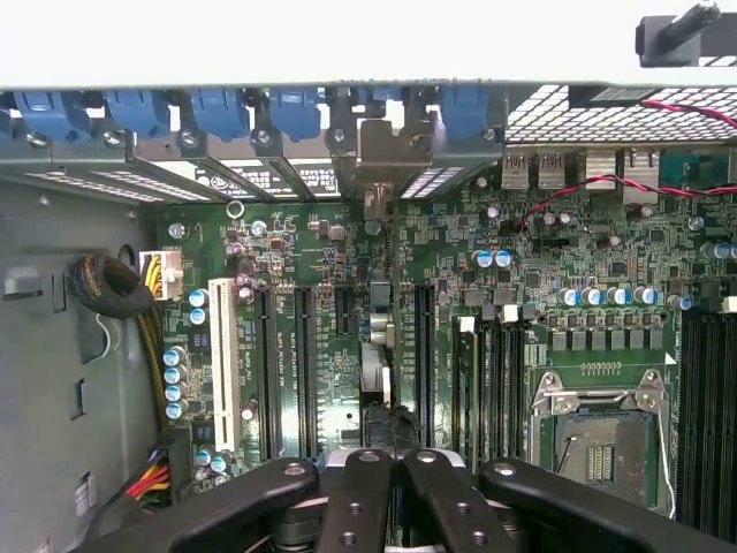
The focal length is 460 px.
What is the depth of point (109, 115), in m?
0.118
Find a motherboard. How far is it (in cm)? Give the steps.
Position in the image: (481, 325)
Edge pixels: (163, 314), (681, 339)
Apparent size = sqrt((681 - 163)^2 + (339 - 314)^2) = 519 px
Actual size: about 27.4 cm
Depth = focal length * actual size / apparent size = 460 * 27.4 / 519 = 24.3 cm
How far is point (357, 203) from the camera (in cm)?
23.2
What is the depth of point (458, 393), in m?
0.238
